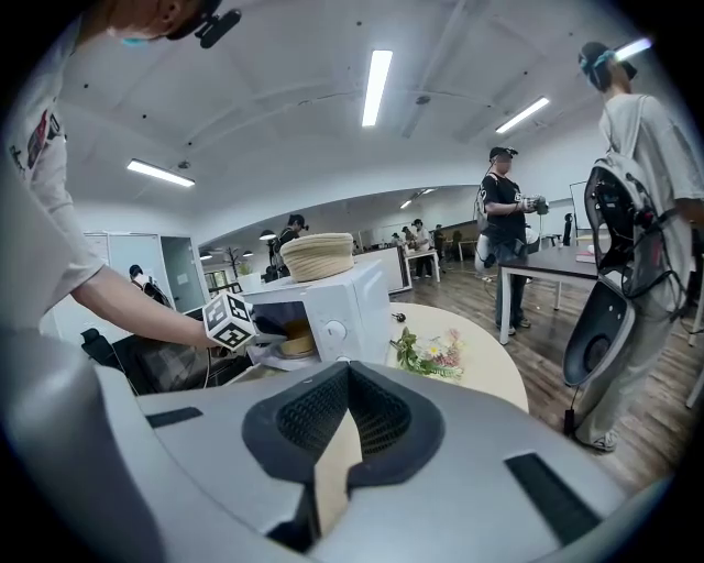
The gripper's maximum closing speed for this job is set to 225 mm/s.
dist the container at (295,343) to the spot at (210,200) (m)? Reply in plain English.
Taking depth into account, the container at (295,343) and the spot at (210,200) are 4.58 m apart.

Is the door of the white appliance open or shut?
The door of the white appliance is open.

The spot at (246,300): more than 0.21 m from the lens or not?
Yes.

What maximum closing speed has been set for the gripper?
225 mm/s

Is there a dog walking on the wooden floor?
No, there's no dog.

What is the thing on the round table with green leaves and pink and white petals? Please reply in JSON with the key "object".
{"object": "bunch of flowers"}

